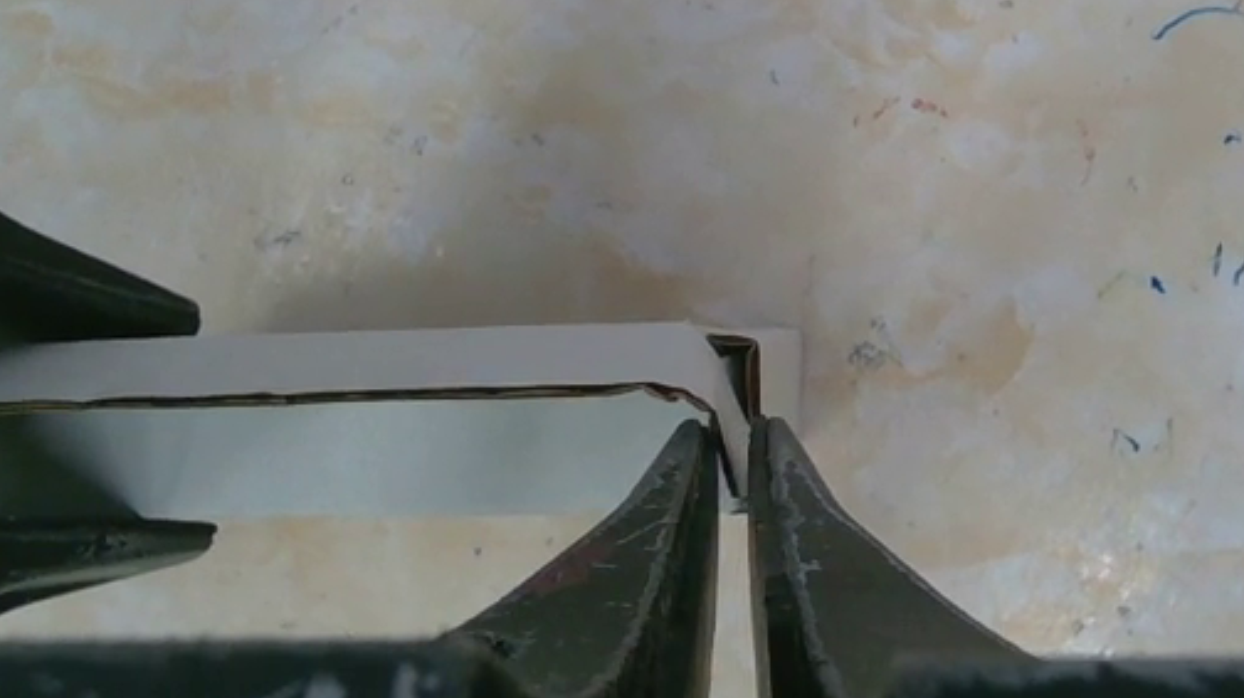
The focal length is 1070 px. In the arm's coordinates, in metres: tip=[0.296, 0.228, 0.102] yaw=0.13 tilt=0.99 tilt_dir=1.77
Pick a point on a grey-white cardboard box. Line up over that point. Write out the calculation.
Grey-white cardboard box: pixel (452, 432)
Where the gripper would land: (782, 434)
Offset right in the picture ≈ -0.045 m
Offset up in the picture ≈ 0.001 m
Picture right, in the arm's axes = (cos(yaw), sin(yaw)) = (cos(0.13), sin(0.13)) = (0.992, 0.130)
Picture up, in the arm's axes = (-sin(yaw), cos(yaw)) = (-0.130, 0.992)
Move = offset right * picture right + offset up * picture up = -0.045 * (0.992, 0.130) + 0.001 * (-0.130, 0.992) = (-0.045, -0.005) m
Target = tip + move = (0.296, 0.228) + (-0.045, -0.005) = (0.251, 0.223) m
Length of the move = sqrt((-0.045)^2 + (-0.005)^2) = 0.045 m
Lined up before moving (within 0.02 m)? 0.045 >= 0.02, so no
